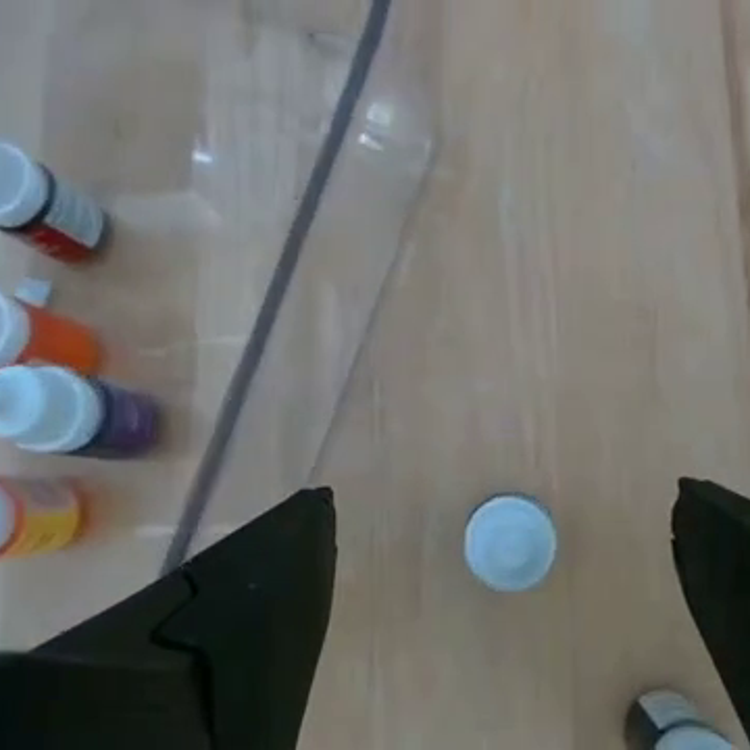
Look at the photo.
finger-to-small bottle at (3, 186) gap - 12.4 centimetres
